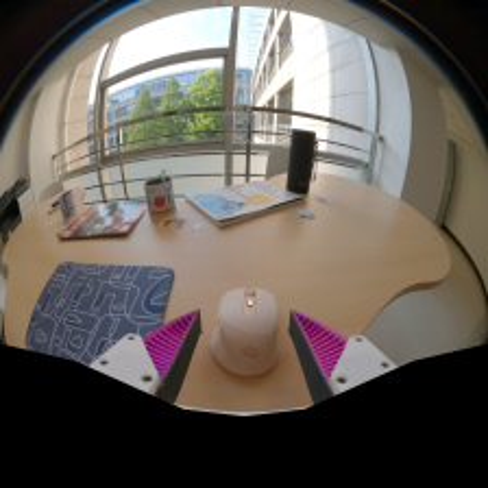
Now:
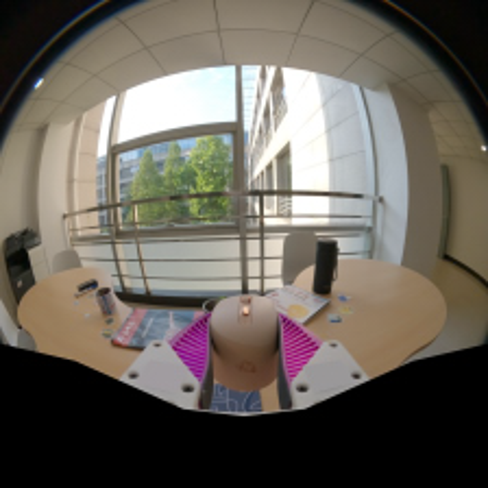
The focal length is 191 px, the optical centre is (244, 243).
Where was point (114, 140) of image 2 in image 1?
[104, 76]
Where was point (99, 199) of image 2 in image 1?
[88, 132]
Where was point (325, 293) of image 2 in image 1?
[301, 192]
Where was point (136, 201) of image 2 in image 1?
[121, 124]
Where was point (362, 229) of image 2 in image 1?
[359, 163]
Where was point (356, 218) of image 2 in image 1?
[353, 150]
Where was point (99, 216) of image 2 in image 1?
[86, 147]
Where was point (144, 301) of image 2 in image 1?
hidden
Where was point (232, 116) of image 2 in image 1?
[225, 43]
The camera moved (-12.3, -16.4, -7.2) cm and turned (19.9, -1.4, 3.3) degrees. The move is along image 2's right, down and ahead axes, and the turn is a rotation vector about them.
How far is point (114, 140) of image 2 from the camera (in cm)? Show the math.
Same point in image 1: (104, 76)
Lens distortion: too large to triangulate
Depth ~ 163.9 cm
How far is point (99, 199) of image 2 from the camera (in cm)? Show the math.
Same point in image 1: (88, 132)
Lens distortion: too large to triangulate
Depth ~ 206.4 cm
